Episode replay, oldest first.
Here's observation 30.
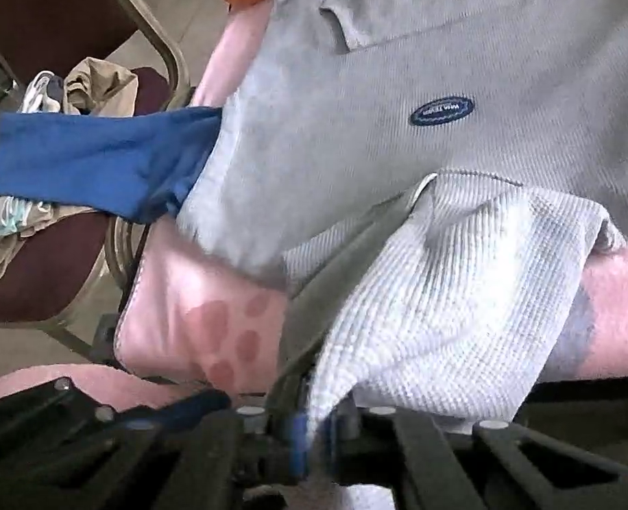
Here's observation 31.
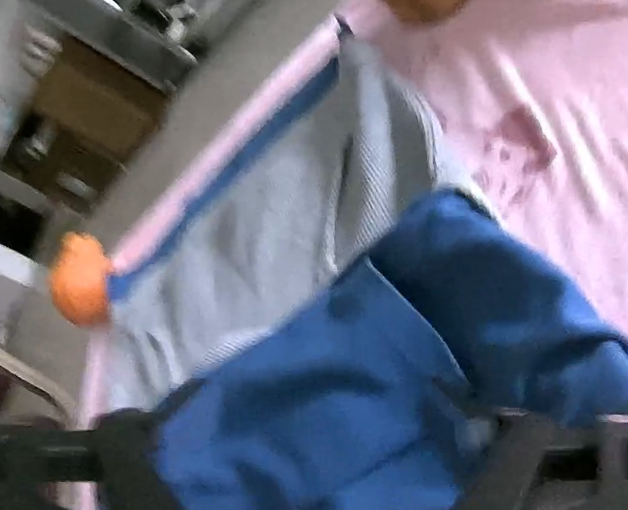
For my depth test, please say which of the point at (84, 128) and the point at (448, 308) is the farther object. The point at (84, 128)
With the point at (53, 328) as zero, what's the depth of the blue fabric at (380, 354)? -85.4 in
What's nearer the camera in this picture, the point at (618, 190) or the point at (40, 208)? The point at (618, 190)
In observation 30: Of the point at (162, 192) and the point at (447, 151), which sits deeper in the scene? The point at (162, 192)
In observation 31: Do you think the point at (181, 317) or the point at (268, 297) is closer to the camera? The point at (268, 297)
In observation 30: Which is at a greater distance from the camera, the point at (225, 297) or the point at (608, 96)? The point at (225, 297)
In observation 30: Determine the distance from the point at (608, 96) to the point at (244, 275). 12.2 in
